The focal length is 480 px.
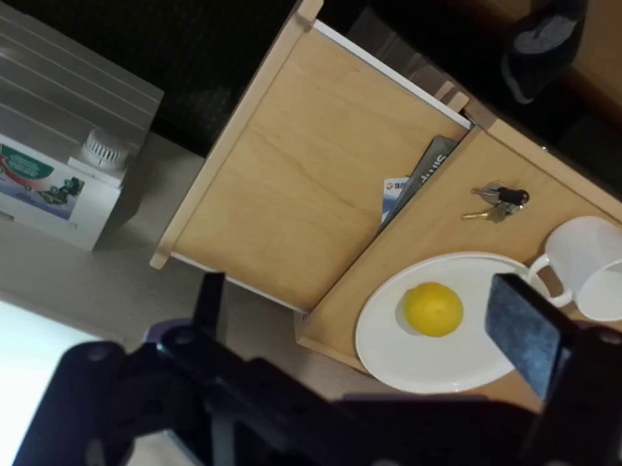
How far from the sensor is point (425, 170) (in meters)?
0.60

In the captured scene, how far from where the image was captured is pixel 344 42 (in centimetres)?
51.6

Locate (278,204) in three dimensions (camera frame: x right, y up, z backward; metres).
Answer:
(-0.043, 0.037, -0.619)

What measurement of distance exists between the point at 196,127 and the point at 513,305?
121.8 centimetres

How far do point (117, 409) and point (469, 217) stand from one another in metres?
0.56

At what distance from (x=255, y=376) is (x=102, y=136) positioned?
0.69 metres

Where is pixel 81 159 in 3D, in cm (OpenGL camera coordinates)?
(-33.3, 10.7, -67.4)

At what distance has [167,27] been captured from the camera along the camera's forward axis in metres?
1.13

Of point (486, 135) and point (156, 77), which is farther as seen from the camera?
point (156, 77)

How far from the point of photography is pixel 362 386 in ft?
2.71

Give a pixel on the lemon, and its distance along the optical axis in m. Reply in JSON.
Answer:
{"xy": [433, 309], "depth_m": 0.626}

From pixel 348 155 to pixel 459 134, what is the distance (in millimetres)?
132

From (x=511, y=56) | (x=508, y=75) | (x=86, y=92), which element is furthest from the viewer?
(x=86, y=92)

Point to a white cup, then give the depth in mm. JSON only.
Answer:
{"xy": [592, 264], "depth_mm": 566}

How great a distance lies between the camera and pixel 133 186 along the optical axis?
958mm

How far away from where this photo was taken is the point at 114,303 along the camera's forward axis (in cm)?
69.1

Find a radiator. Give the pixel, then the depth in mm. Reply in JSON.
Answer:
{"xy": [14, 160], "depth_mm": 649}

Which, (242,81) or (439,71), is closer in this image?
(439,71)

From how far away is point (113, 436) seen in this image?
9.8cm

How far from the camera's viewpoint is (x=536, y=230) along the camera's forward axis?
24.69 inches
